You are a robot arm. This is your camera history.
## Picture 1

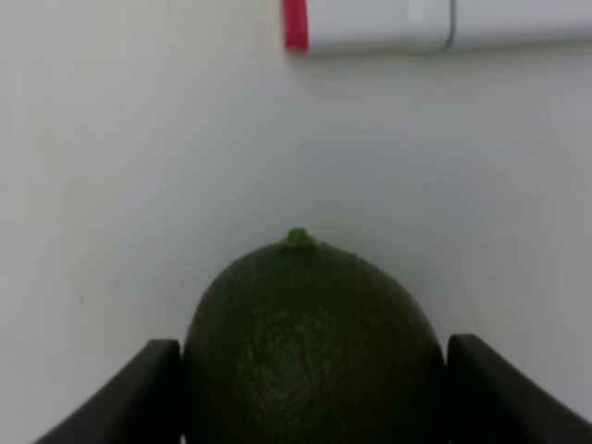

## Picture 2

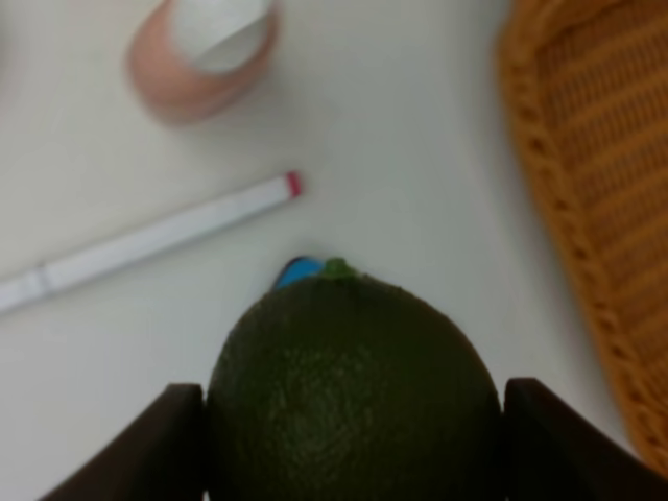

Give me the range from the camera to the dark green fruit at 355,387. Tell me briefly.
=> 4 in, roughly.
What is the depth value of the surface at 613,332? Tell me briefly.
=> 13 in.
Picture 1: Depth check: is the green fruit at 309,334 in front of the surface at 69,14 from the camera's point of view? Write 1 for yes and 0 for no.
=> 1
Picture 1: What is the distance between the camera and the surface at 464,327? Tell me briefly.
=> That's 7 in.
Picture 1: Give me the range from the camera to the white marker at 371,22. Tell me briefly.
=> Roughly 5 in from the viewpoint.
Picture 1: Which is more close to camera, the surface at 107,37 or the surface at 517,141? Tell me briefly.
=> It's the surface at 107,37.
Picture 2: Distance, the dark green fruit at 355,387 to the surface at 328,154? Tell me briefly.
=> My estimate is 9 in.
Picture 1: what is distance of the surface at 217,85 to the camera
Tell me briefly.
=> Roughly 5 in.
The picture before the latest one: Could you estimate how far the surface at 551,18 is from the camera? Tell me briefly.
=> 5 in or so.
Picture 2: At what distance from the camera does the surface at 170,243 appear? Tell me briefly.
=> It's about 12 in away.
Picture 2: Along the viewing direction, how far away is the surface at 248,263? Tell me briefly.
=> About 12 in.
